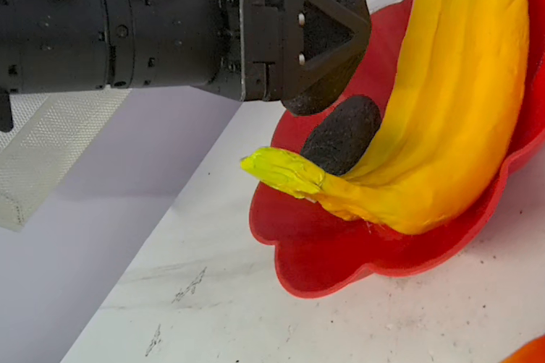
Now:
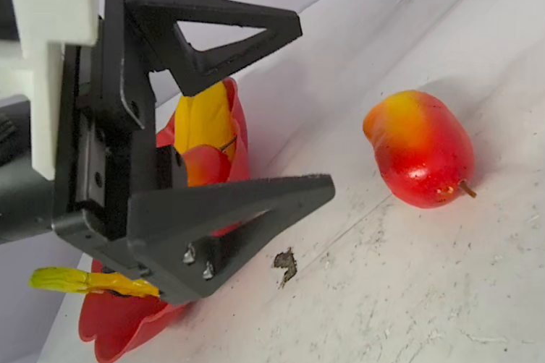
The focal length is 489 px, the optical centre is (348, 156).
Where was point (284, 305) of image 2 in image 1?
out of view
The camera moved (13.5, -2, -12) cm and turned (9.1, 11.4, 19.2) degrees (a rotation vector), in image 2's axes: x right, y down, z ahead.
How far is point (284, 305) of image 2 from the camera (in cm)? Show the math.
Same point in image 1: out of view, so can't triangulate
Estimated depth ≈ 33.1 cm
